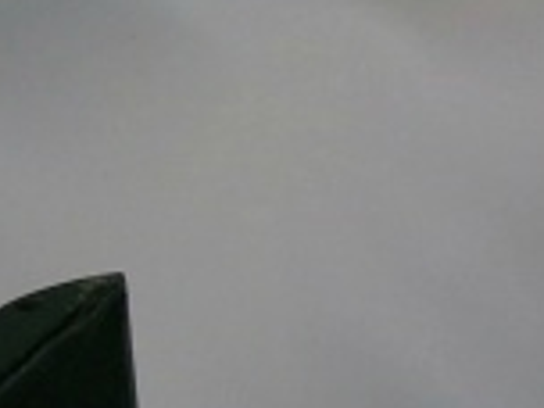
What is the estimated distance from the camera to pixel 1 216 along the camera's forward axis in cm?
27.3

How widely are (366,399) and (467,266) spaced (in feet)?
0.15

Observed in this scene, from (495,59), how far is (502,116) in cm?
2.8

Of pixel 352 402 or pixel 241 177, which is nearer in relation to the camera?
pixel 352 402

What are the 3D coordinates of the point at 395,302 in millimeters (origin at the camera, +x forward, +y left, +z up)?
(202, -33, -26)

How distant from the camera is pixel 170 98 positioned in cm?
28.8

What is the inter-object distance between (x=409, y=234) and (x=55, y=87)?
160mm

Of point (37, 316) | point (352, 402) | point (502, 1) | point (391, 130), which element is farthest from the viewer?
point (502, 1)

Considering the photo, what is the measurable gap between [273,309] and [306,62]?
0.10 m

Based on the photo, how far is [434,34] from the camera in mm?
270

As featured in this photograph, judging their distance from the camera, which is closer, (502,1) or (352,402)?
(352,402)

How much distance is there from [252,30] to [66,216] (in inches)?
3.81

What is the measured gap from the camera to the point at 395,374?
189 millimetres

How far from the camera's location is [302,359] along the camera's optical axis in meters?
0.20

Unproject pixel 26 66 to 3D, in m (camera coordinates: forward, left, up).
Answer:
(0.328, 0.091, 0.053)

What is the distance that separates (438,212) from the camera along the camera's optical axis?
0.714 feet

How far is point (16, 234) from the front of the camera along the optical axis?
265mm

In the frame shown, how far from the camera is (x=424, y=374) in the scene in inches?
7.33

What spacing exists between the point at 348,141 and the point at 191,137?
0.06m

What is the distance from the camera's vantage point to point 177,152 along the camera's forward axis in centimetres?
26.9

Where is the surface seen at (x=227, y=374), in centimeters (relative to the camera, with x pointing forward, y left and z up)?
(20.5, 1.1, -4.4)

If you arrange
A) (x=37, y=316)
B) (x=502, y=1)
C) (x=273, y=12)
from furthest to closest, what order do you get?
(x=273, y=12), (x=502, y=1), (x=37, y=316)
